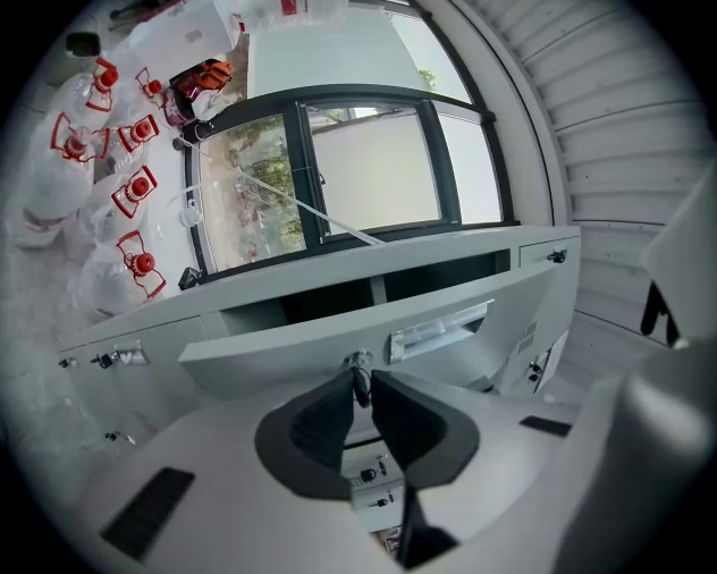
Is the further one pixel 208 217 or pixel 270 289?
pixel 208 217

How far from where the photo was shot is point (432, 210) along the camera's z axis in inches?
38.78

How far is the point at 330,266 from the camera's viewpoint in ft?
0.559

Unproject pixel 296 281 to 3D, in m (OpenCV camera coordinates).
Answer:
(-0.062, -0.005, 0.167)

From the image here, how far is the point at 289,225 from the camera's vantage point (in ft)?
3.160

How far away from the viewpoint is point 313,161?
0.719 meters

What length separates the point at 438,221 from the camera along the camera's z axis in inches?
37.55

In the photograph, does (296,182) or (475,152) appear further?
(475,152)

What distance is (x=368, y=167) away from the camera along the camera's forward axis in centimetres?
90.6

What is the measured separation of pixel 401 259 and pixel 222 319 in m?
0.211

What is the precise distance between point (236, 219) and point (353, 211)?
742mm

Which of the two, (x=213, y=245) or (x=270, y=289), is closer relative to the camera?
(x=270, y=289)

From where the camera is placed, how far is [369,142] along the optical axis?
867 mm

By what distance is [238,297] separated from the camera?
0.158 m

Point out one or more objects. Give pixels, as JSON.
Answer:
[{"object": "small key", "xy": [359, 372]}, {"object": "door", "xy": [279, 342]}]

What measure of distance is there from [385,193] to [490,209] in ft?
2.917

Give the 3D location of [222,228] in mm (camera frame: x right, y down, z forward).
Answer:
(-862, -371, 893)
